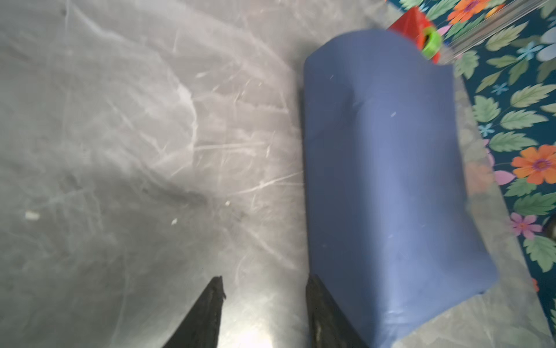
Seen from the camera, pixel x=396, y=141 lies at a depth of 141 mm.
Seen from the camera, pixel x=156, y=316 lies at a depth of 119 mm.
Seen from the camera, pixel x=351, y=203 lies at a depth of 140 mm.
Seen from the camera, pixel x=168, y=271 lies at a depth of 127 mm.
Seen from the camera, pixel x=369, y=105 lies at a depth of 145 mm.
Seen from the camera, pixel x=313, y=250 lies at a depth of 172 mm.
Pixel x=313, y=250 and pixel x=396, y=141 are 105 mm apart.
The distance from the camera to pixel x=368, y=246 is 124 mm.
